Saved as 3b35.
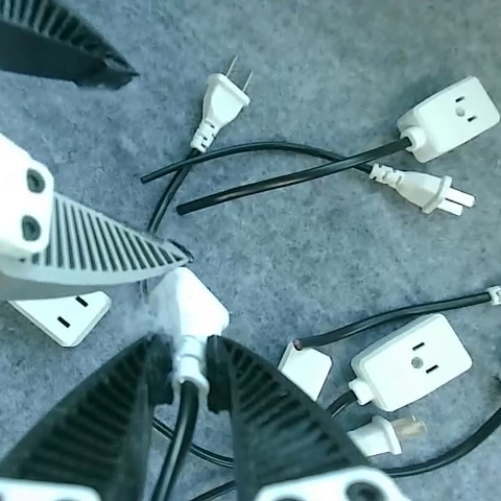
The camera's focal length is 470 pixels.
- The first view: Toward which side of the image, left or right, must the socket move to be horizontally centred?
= right
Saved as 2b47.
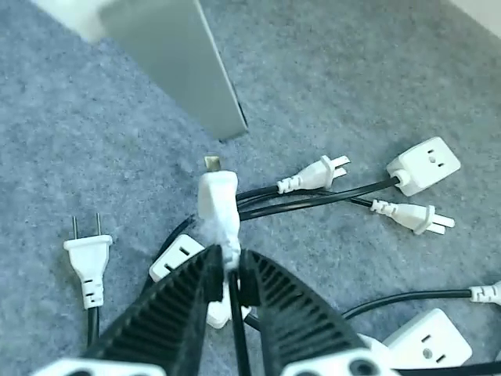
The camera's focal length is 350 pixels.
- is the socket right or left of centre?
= right
